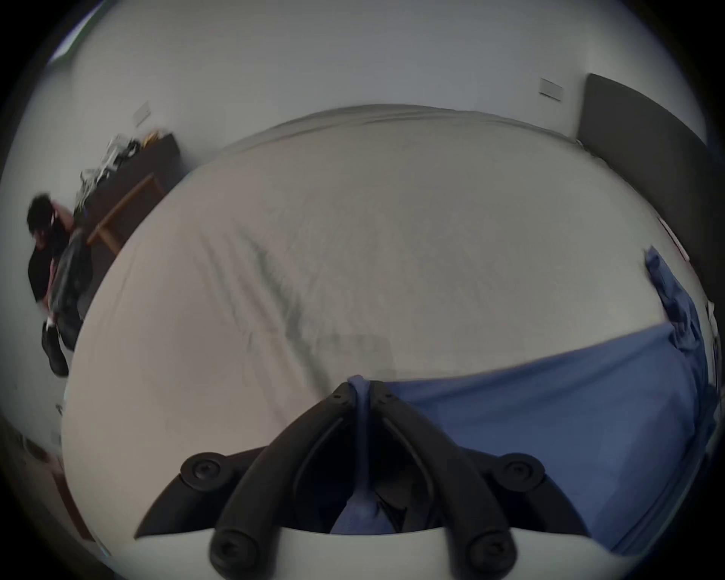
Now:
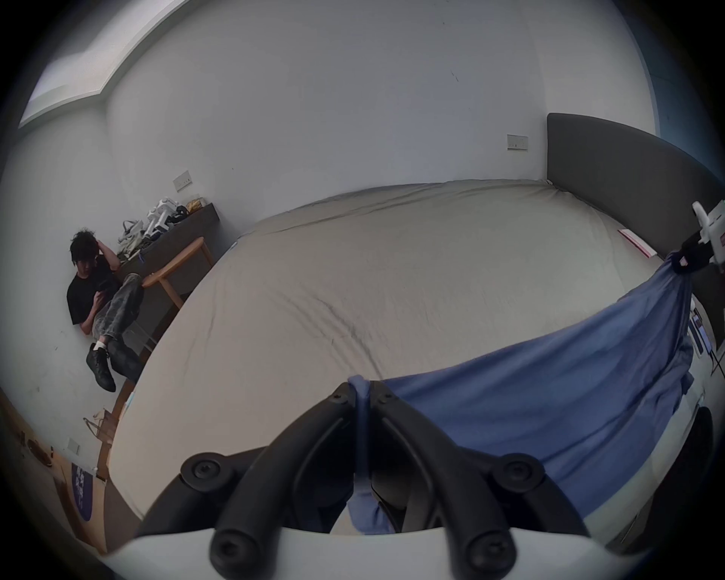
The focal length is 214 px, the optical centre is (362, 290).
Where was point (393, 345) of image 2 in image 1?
[398, 362]
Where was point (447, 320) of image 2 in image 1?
[520, 300]
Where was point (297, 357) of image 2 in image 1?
[188, 362]
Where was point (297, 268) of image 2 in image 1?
[239, 189]
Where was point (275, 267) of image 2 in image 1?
[213, 193]
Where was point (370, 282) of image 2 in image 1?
[351, 204]
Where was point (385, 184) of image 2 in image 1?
[385, 102]
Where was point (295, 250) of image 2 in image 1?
[247, 168]
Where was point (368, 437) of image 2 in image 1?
on the gripper
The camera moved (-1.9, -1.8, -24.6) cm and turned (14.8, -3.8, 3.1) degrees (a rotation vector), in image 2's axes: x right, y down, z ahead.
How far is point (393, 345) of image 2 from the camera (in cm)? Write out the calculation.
Match in image 1: (398, 362)
Lens distortion: small
With the camera's turn undone = (398, 362) rotated by (-14.8, 3.8, -3.1) degrees = (425, 430)
Disparity in y = 430 - 345 = 85 px
Pixels from centre = 430 - 290 = 140 px
Depth = (focal length * move down - pixels from centre * move ahead) / disparity = (214 * (-1.8) - 140 * (-24.6)) / 85 = (-385.2 - (-3444)) / 85 = 3058.8 / 85 = 36.0 cm
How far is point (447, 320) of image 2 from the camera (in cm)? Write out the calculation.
Match in image 1: (520, 300)
Lens distortion: too large to triangulate
Depth by eye ≈ 37.6 cm
